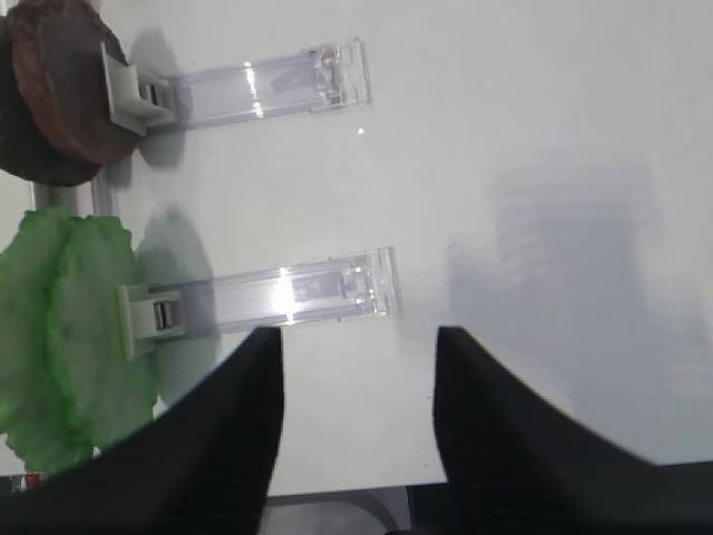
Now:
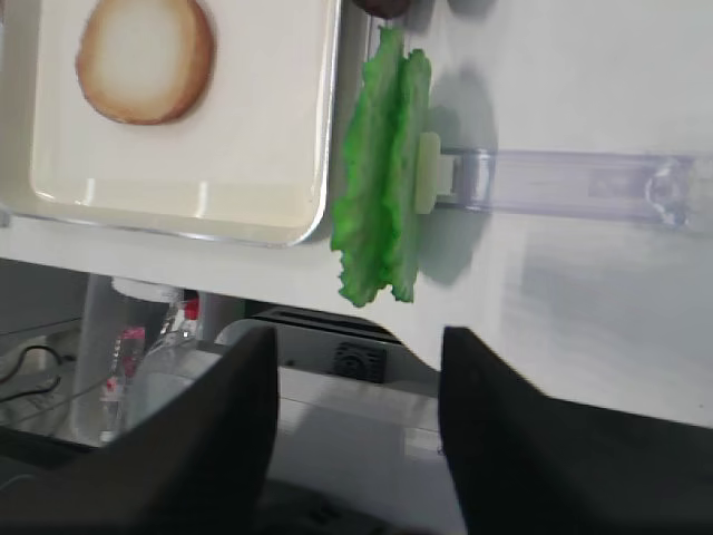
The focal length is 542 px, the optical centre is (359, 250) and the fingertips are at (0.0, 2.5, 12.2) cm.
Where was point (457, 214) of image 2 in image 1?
[190, 342]
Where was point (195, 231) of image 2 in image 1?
out of view
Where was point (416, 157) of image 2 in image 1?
[117, 309]
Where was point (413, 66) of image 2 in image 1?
[79, 235]
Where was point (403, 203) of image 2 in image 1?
[82, 365]
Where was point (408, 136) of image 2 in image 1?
[66, 306]
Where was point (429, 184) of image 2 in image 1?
[128, 332]
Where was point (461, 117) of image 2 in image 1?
[176, 253]
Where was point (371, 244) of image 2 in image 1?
[52, 414]
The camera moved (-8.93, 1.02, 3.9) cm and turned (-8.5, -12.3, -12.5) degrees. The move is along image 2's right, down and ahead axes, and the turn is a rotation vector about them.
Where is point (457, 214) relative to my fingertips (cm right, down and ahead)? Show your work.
In image 1: (190, 342)
Lens distortion: small
Corrected for the turn = (190, 342) rotated by (8.5, 12.3, 12.5) degrees = (305, 235)
Shift in x = 305 − 457 = -152 px
Pixels from centre = 305 − 359 = -54 px
Depth = (focal length × move right − pixels from centre × move ahead) ÷ shift = (542 × (-8.93) − (-54) × 3.9) ÷ (-152) = (-4840.06 − (-210.6)) ÷ (-152) = -4629.46 ÷ (-152) = 30.5 cm
Right of the camera = (x − centre x) × depth ÷ focal length = (457 − 359) × 30.5 ÷ 542 = 5.5 cm
Down from the camera = (y − centre y) × depth ÷ focal length = (214 − 250) × 30.5 ÷ 542 = -2.0 cm
From the fingertips = (right, down, depth) − fingertips = (5.5, -2.0, 30.5) − (0.0, 2.5, 12.2) = (5.5, -4.5, 18.3) cm
Is that point where the fingertips would close? no
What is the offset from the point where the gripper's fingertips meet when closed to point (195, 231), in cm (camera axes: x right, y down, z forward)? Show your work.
In image 1: out of view, so can't triangulate
Estimated depth ≈ 34.7 cm
Right of the camera = (x − centre x) × depth ÷ focal length = (195 − 359) × 34.7 ÷ 542 = -10.5 cm
Down from the camera = (y − centre y) × depth ÷ focal length = (231 − 250) × 34.7 ÷ 542 = -1.2 cm
From the fingertips = (right, down, depth) − fingertips = (-10.5, -1.2, 34.7) − (0.0, 2.5, 12.2) = (-10.5, -3.7, 22.5) cm
Is that point where the fingertips would close? no
